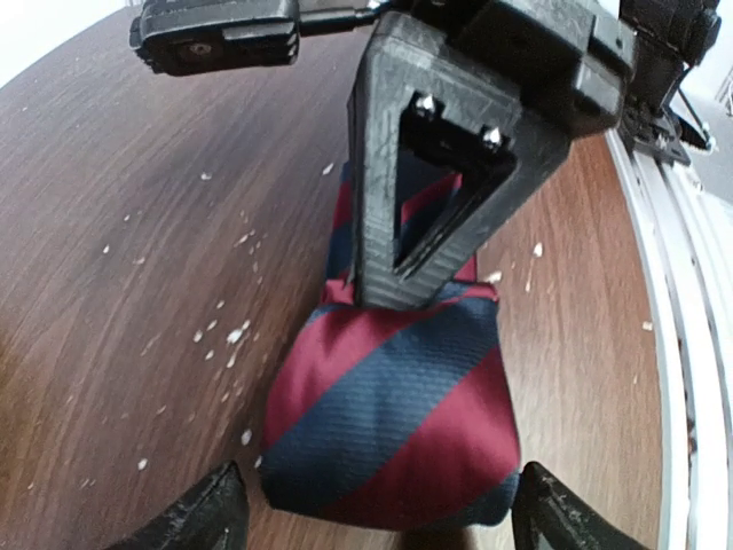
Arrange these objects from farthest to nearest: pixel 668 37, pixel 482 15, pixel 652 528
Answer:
pixel 668 37
pixel 652 528
pixel 482 15

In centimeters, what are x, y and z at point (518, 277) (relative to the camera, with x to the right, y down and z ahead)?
(6.5, -0.4, 16.7)

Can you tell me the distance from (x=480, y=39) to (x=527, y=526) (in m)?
0.129

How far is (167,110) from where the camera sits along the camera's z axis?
9.17 inches

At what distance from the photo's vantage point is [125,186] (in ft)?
0.614

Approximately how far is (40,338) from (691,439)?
0.301 metres

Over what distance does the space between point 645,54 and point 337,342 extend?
1.163 ft

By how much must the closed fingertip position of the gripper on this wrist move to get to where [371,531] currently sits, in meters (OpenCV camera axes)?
(-0.003, 0.026, 0.014)

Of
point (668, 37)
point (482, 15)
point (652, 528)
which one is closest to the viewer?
point (482, 15)

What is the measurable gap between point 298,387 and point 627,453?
0.431 ft

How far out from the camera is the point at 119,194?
18.3 cm

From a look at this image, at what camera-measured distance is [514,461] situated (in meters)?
0.077

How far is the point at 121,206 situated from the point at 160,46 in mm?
116

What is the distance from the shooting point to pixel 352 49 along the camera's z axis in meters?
0.297

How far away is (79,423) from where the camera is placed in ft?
0.376

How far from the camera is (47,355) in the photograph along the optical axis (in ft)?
0.418

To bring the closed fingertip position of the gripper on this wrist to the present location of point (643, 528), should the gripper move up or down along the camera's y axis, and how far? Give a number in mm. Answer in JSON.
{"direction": "down", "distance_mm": 41}

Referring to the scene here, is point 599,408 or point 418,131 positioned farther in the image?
point 599,408

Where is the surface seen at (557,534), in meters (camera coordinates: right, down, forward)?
(0.040, 0.055, 0.067)

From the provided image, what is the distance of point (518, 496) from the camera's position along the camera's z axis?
0.297 ft

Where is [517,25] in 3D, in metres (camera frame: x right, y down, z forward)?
(0.035, -0.065, 0.077)

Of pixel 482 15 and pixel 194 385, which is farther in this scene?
pixel 194 385

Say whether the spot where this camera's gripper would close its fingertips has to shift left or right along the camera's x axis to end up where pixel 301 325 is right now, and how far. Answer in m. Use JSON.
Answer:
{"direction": "left", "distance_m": 0.030}

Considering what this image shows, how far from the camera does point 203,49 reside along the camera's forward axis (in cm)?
10.0

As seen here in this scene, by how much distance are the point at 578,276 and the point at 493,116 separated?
108 mm

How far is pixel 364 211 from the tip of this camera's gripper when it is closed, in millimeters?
74

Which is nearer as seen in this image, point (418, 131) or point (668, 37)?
point (418, 131)
